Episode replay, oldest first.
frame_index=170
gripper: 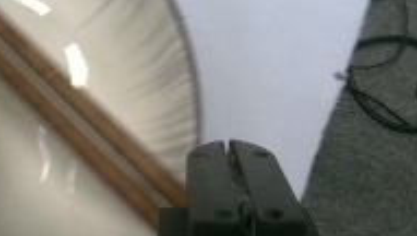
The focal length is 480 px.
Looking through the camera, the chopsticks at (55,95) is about six inches away.
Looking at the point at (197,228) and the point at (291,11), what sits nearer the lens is the point at (197,228).
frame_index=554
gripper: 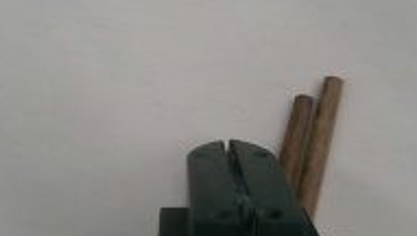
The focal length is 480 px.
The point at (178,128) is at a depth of five inches.
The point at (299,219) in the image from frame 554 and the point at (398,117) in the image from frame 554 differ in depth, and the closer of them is the point at (299,219) in the image from frame 554.
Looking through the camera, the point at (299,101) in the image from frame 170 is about seven inches away.
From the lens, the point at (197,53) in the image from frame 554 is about five inches away.
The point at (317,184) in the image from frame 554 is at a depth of four inches.
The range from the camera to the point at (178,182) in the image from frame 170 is five inches.
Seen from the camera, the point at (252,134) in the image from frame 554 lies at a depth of five inches.
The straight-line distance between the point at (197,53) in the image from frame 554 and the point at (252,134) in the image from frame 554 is one inch.
